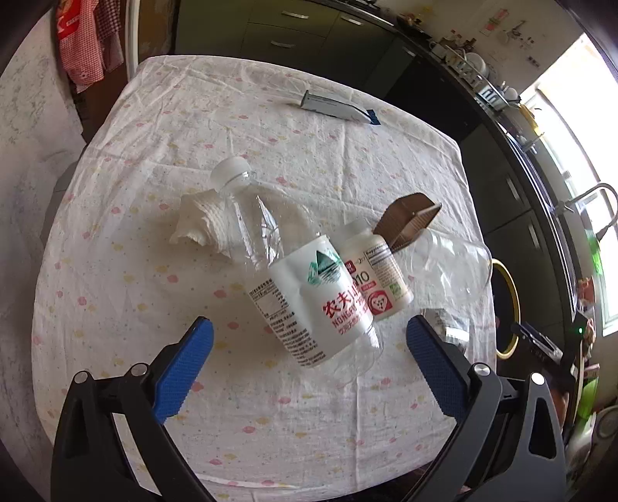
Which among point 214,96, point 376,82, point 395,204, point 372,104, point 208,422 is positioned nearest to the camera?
point 208,422

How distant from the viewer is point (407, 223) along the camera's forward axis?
194 millimetres

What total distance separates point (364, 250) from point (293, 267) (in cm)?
6.9

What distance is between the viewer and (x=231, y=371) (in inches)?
6.19

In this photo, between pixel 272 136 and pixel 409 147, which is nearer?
pixel 272 136

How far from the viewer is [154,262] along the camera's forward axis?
6.42 inches

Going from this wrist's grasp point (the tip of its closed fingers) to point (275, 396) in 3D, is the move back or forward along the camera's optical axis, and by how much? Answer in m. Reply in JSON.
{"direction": "forward", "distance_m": 0.030}

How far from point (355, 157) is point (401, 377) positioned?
10.32 inches

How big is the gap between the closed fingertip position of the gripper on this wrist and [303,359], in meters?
0.030

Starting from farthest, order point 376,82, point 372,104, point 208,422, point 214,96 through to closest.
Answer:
point 376,82 → point 372,104 → point 214,96 → point 208,422

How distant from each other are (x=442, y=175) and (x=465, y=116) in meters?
0.709

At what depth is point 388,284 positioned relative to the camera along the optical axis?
6.95 inches

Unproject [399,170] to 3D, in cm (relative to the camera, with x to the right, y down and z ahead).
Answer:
(13.3, -12.0, 30.8)

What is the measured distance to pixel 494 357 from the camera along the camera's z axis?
10.29 inches

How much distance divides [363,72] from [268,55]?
0.628m

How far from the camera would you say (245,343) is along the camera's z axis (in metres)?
0.168

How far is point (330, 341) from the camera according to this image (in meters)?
0.135

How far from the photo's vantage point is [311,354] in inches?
5.30

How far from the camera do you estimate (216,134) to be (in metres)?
0.224

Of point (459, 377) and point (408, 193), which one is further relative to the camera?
point (408, 193)

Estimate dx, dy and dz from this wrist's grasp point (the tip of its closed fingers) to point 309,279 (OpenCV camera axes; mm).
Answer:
(2, -20, 10)

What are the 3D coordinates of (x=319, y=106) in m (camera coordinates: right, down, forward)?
(0.017, -0.205, 0.283)

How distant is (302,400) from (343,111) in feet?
1.155

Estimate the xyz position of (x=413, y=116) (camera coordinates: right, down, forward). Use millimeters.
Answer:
(199, -258, 357)

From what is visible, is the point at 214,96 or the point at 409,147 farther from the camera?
the point at 409,147

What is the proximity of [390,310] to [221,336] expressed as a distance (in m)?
0.131

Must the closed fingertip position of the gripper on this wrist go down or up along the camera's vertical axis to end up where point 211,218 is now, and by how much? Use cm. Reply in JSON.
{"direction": "up", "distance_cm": 6.1}
